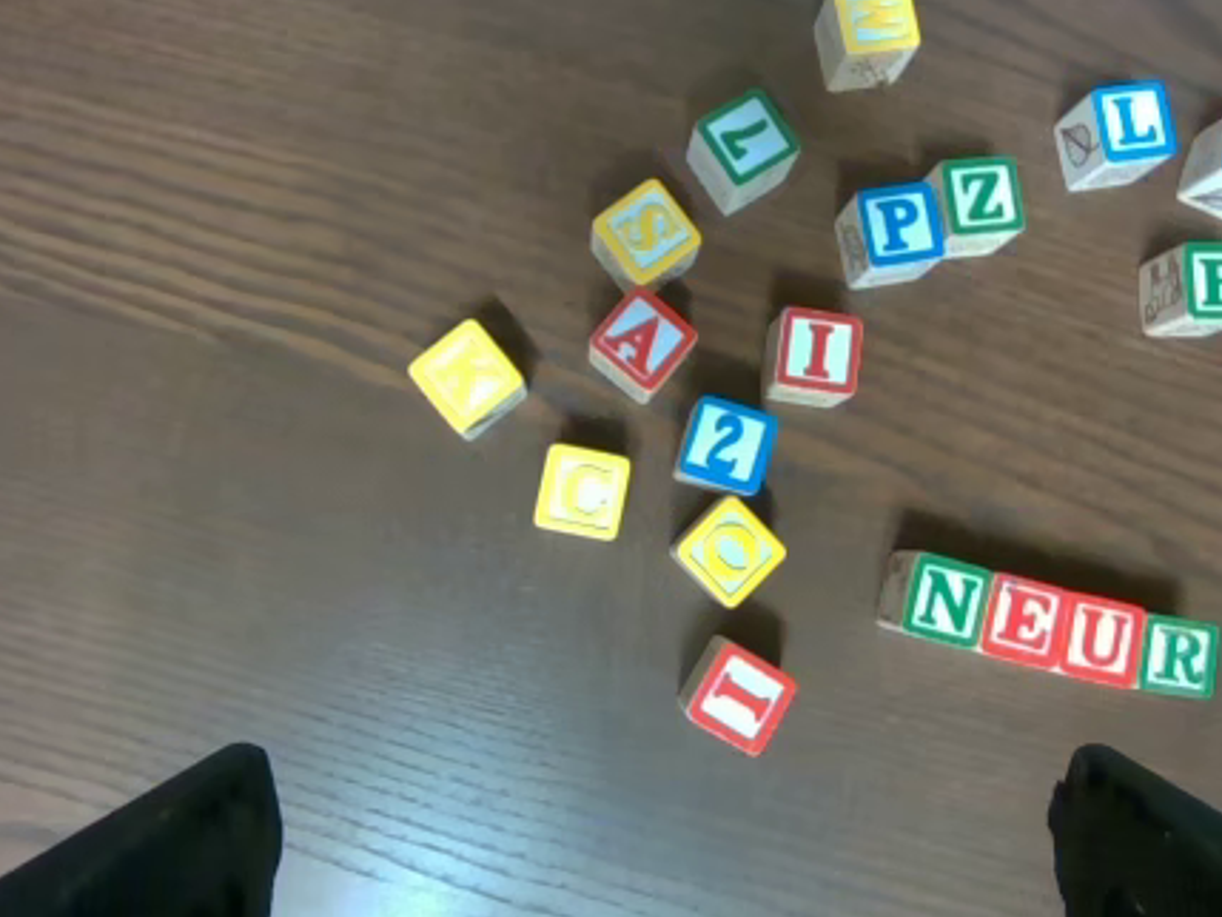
(1) At a 0.7 inches opening, is the yellow block at (730, 553) too wide for the gripper fingers?
Solution: yes
(2) With respect to the yellow block at (730, 553), is the blue-lettered cube at (1118, 135) on the right or the left as seen in the photo?
Solution: right
(3) Toward the yellow block at (730, 553), does the blue-lettered cube at (1118, 135) need to move up or down in the image?
Solution: down
